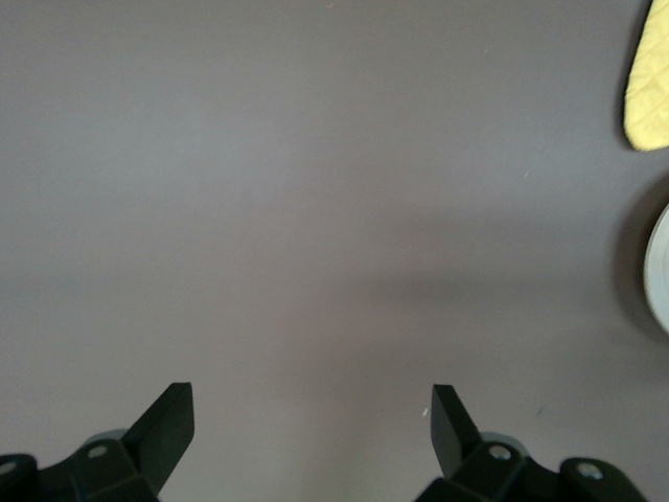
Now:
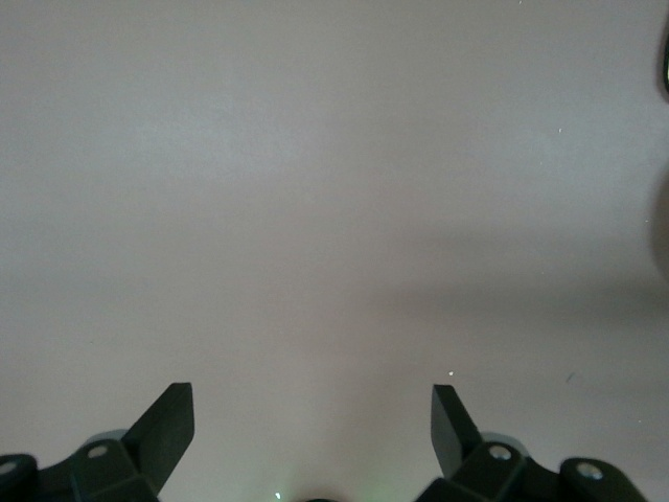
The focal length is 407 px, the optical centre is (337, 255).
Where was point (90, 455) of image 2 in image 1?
on the gripper
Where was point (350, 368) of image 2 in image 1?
[326, 409]
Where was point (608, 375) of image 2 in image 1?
[577, 407]
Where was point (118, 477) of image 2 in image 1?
on the gripper
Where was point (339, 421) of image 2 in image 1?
[316, 462]
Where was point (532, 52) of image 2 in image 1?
[500, 98]
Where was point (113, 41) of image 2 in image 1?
[75, 82]
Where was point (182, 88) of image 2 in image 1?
[149, 131]
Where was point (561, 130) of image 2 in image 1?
[529, 172]
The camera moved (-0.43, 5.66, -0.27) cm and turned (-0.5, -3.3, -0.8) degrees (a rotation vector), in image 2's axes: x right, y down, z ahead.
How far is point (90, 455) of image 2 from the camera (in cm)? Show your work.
Same point in image 1: it moves with the camera, so can't triangulate
Depth by eye ≈ 10.2 cm
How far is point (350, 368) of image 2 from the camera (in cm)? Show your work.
Same point in image 1: (326, 409)
Lens distortion: small
With the camera's turn undone = (326, 409) rotated by (0.5, 3.3, 0.8) degrees = (347, 405)
Shift in y = 405 - 368 = 37 px
Pixels from centre = 405 - 255 = 150 px
Depth = (focal length * move down - pixels from centre * move ahead) / shift = (407 * 5.66 - 150 * (-0.27)) / 37 = (2303.62 - (-40.5)) / 37 = 2344.12 / 37 = 63.4 cm
